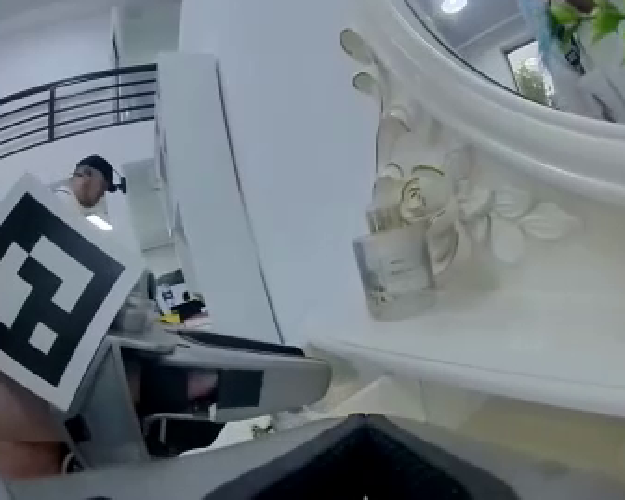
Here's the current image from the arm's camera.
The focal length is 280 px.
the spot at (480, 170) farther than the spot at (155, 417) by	0.095 m
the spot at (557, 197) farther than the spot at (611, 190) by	0.041 m
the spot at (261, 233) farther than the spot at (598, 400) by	0.980 m
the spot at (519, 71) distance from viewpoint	0.182 m
